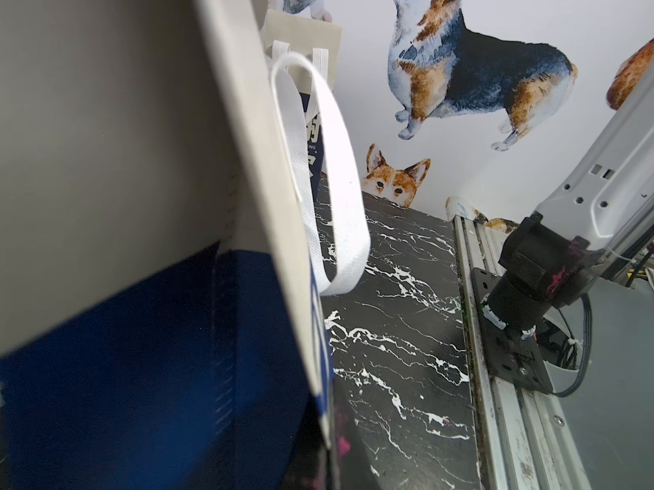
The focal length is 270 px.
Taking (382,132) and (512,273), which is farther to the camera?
(382,132)

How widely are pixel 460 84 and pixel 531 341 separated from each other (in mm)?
453

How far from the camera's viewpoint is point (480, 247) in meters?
0.567

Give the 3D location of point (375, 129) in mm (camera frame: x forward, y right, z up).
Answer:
(630, 111, 252)

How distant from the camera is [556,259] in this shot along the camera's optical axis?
29.9 cm

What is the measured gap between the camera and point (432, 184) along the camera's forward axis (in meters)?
0.646

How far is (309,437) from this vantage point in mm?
69

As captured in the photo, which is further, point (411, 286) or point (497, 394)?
point (411, 286)

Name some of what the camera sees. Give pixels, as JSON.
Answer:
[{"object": "bag", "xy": [115, 339]}]

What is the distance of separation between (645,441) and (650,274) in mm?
500

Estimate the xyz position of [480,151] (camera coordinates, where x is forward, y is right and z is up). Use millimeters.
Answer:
(579, 330, 189)

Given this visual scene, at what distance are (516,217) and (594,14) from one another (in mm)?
344

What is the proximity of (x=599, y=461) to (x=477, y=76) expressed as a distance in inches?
22.28

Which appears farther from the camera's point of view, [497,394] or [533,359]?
[533,359]

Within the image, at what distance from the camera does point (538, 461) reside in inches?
10.52

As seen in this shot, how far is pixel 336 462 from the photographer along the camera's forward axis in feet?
0.203

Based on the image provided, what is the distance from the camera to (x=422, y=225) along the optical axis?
58.2 cm

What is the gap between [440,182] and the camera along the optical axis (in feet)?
2.092
